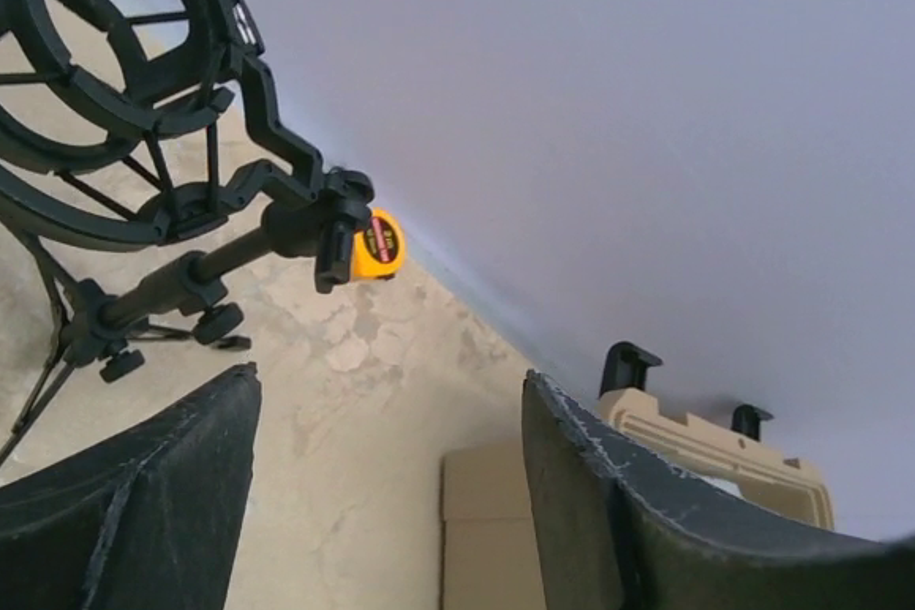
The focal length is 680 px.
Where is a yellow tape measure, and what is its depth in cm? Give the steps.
Pixel: (376, 250)
Edges: (378, 209), (378, 278)
Size in pixels = 278 − 209 = 69 px
Actual size ≈ 5.9 cm
Depth = focal length × actual size ÷ size in pixels = 680 × 5.9 ÷ 69 = 58.1 cm
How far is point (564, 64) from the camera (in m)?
0.451
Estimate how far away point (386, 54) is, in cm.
47.8
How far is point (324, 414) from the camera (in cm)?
49.2
